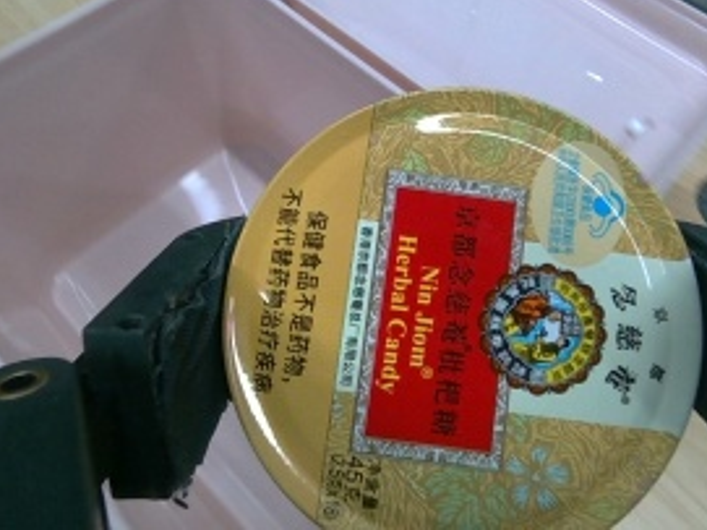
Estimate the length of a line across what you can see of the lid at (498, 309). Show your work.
Real size ≈ 6.5 cm
Endpoints: (228, 309), (697, 309)
Size in the image = 697 - 228 = 469 px
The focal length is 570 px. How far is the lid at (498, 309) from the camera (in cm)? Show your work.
Distance from the camera = focal length * real size / size in the image = 570 * 6.5 / 469 = 7.9 cm
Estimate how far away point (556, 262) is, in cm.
7.8
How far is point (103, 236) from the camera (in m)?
0.30
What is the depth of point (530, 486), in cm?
7.3
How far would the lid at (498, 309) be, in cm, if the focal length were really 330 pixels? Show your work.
Distance from the camera = focal length * real size / size in the image = 330 * 6.5 / 469 = 4.6 cm
